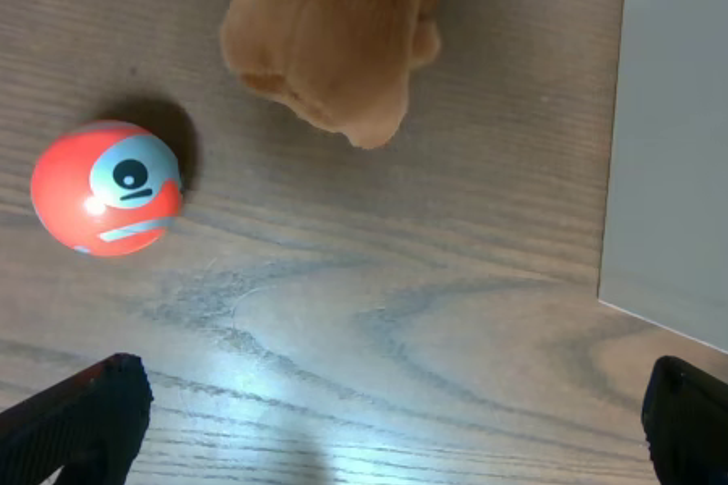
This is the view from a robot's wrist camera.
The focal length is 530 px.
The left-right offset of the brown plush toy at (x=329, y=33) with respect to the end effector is 23 mm to the left.
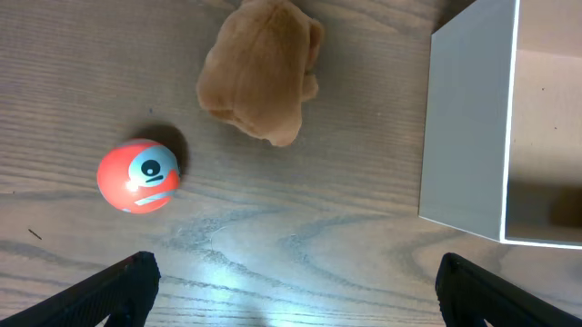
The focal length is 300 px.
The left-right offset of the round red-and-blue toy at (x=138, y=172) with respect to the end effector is 112 mm to the left.
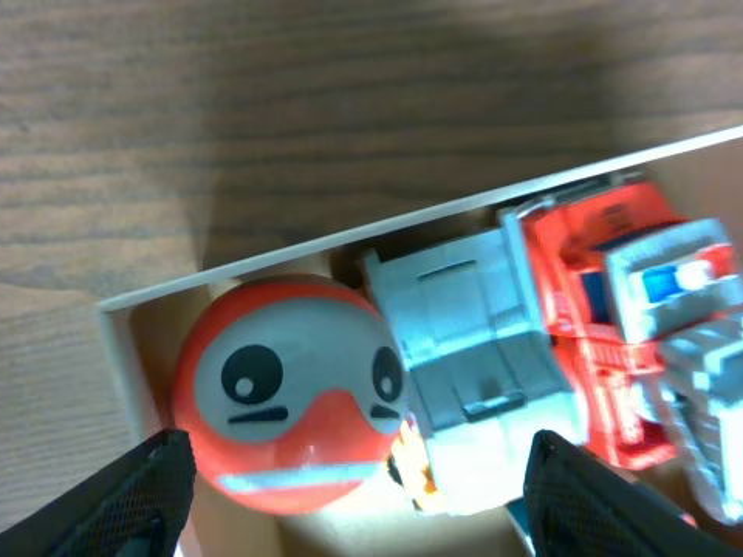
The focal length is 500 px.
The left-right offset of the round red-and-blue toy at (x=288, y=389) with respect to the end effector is 15 mm to the left.
